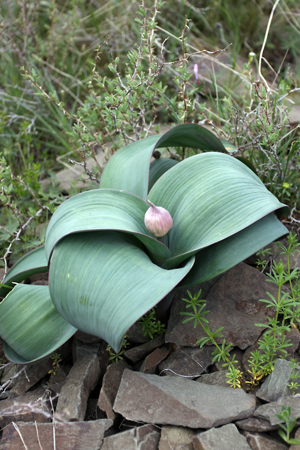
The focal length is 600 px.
Question: depth of the flat gray rock @ (x=179, y=401)
Answer: The depth is 638 mm.

Question: The broad blue-green leaf @ (x=107, y=282) width?
Answer: I'd say 123 mm.

Question: The pink flower bud @ (x=158, y=220) — how long is it?
Answer: Around 41 mm, longest side.

Question: To pick up the pink flower bud @ (x=158, y=220), how wide is it across?
Answer: It's about 29 mm across.

Question: What's the span of the flat gray rock @ (x=179, y=401) along its longest direction?
Answer: around 147 mm

